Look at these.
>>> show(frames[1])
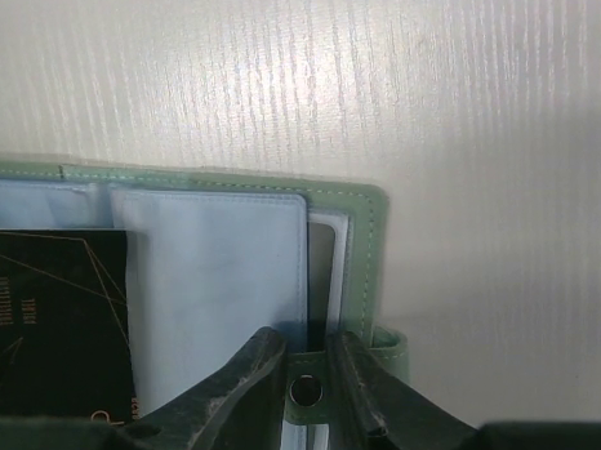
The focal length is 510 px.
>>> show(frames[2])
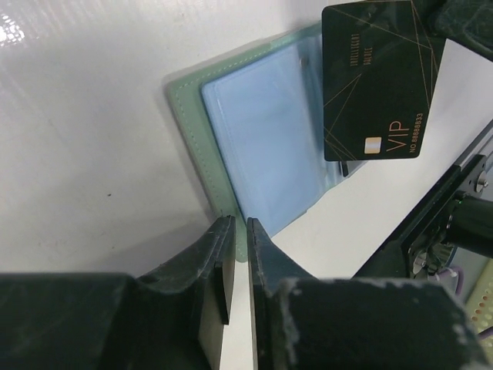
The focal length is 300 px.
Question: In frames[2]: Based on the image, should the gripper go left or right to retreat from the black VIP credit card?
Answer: Left

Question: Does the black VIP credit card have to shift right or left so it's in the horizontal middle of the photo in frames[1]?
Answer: Right

